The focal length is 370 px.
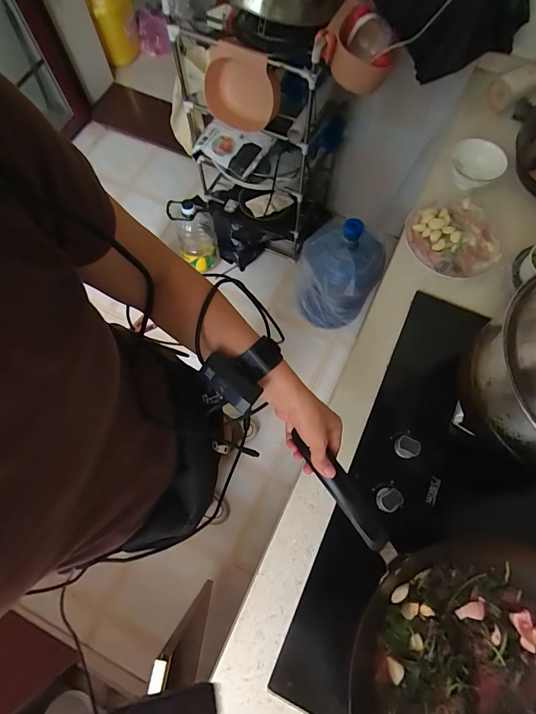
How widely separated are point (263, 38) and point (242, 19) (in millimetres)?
107

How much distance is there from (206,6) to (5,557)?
130.8cm

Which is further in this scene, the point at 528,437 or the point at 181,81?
the point at 181,81

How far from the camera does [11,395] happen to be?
207 mm

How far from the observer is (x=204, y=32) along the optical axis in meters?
0.959

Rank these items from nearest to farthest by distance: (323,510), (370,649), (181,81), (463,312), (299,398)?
(299,398), (370,649), (323,510), (463,312), (181,81)

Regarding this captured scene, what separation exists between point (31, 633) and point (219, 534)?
58.0 centimetres

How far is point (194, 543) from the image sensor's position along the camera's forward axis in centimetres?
126.2

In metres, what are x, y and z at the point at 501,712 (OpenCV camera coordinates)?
(0.296, 0.450, 0.470)

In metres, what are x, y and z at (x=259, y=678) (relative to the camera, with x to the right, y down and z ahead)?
(-0.012, 0.474, 0.547)

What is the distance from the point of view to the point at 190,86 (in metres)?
1.130

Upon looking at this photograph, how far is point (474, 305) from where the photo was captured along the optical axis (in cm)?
76.0

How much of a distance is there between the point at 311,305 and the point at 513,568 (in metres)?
1.079

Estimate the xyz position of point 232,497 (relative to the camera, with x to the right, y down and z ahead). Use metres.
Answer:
(-0.124, 0.493, 1.305)

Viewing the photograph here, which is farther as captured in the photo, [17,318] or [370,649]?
[370,649]

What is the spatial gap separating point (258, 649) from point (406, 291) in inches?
27.57

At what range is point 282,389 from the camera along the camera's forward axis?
0.437 metres

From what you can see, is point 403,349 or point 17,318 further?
point 403,349

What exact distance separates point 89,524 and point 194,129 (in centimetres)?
129.6

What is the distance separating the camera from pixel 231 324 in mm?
427

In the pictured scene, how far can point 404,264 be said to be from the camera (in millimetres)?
813

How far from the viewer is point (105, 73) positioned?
194.4 cm

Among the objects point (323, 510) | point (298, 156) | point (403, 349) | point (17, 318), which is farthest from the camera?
point (298, 156)
